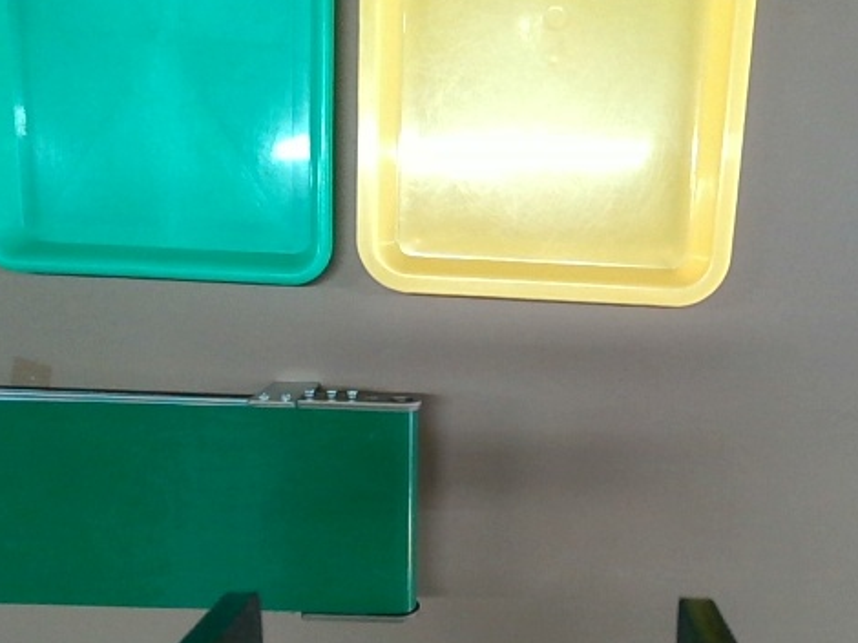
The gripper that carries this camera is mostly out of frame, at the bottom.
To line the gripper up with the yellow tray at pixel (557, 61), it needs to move 39 mm right.
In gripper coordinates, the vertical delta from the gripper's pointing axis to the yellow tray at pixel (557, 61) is 230 mm up.
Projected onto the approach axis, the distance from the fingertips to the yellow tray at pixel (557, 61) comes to 366 mm.
